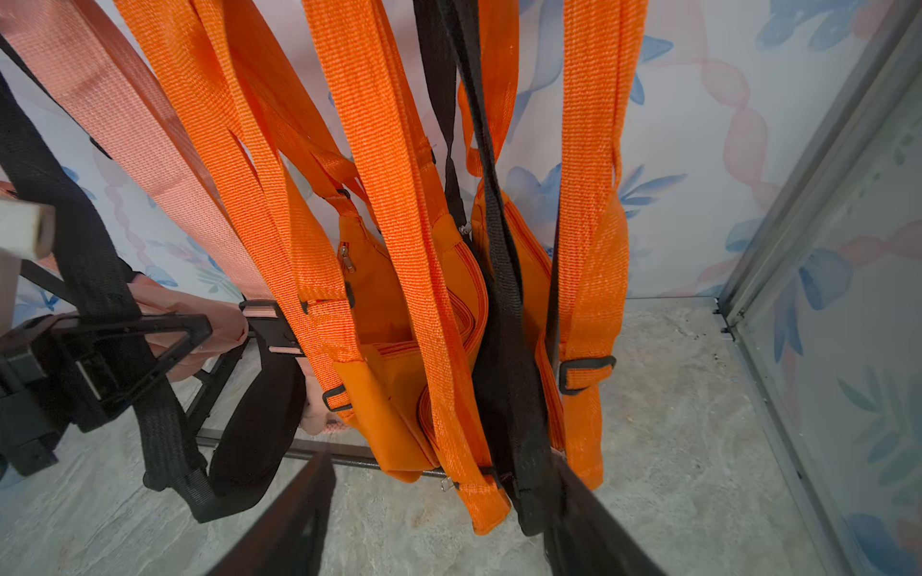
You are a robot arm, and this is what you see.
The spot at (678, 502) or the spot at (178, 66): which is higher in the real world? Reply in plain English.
The spot at (178, 66) is higher.
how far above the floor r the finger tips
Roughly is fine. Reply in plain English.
The tips are 34 cm up.
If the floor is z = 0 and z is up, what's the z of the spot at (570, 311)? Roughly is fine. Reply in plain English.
Its height is 30 cm.
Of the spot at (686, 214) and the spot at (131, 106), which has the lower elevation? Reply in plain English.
The spot at (686, 214) is lower.
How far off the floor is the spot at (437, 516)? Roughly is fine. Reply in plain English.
It's 0 cm up.
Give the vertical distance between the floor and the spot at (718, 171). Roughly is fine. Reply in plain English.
It's 19 cm up.
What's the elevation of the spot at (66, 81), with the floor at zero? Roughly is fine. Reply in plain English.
It's 43 cm up.
